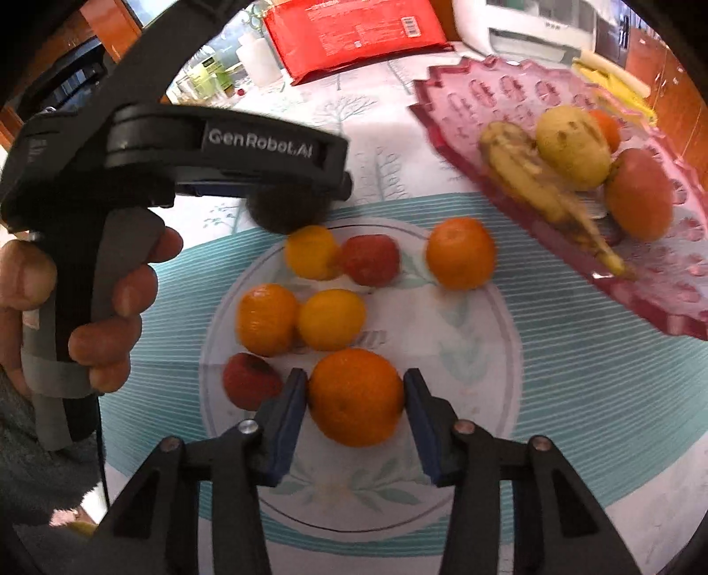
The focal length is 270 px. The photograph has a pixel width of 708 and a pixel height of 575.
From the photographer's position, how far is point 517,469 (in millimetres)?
61

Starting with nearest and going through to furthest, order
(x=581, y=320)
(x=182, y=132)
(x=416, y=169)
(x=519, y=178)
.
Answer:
(x=182, y=132) < (x=519, y=178) < (x=581, y=320) < (x=416, y=169)

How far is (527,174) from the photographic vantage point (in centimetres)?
9.5

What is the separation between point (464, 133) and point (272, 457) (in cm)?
20.2

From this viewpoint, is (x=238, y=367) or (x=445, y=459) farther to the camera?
(x=238, y=367)

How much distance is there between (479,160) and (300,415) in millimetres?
159

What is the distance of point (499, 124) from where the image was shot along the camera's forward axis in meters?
0.119

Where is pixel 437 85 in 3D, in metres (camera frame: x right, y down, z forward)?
(0.060, -0.158, 0.140)

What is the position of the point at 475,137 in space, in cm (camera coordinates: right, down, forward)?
(8.5, -11.8, 15.1)

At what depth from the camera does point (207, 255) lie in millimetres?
211

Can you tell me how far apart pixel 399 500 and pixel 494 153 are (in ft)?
0.608

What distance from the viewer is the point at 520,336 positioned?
0.424 feet

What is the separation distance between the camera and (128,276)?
8.1 cm

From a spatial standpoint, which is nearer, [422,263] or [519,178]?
[519,178]

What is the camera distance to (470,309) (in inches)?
5.60

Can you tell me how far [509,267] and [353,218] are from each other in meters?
0.110

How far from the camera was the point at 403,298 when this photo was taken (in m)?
0.154
